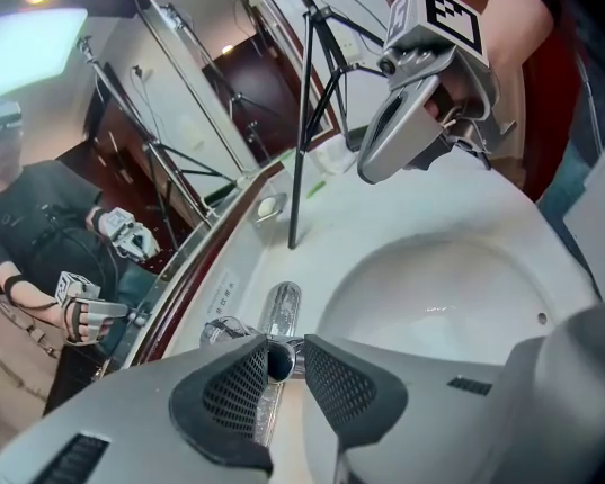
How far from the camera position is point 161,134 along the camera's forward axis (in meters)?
0.602

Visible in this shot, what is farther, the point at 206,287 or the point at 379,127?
the point at 206,287

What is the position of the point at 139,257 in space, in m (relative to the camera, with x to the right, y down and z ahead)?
(-0.441, 0.037, 0.341)

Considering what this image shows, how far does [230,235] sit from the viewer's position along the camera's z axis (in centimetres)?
30.6

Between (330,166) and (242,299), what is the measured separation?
1.692ft

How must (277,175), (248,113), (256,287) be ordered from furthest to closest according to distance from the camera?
1. (248,113)
2. (277,175)
3. (256,287)

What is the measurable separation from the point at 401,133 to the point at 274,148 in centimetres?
72.9

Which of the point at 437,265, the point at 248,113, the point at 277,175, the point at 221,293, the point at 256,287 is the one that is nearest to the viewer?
the point at 437,265

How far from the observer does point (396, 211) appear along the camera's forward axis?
0.335 metres

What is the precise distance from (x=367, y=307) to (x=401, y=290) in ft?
0.180

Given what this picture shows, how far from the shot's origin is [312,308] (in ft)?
0.808

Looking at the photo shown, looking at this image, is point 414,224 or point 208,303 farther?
point 414,224

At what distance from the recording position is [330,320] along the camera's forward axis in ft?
0.747

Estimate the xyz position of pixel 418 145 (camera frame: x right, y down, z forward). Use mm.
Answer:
(91, -75, 111)

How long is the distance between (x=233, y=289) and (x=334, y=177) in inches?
18.98

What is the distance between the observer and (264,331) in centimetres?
23.9

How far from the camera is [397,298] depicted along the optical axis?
0.709 ft

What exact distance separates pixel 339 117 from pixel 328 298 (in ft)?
2.116

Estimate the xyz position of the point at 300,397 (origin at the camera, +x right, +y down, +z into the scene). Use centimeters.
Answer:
(0.1, 18.6, 15.8)

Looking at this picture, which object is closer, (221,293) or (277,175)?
(221,293)

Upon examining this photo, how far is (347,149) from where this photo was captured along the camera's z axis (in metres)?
0.592

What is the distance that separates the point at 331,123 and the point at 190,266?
0.671 m

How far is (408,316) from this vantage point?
0.194m
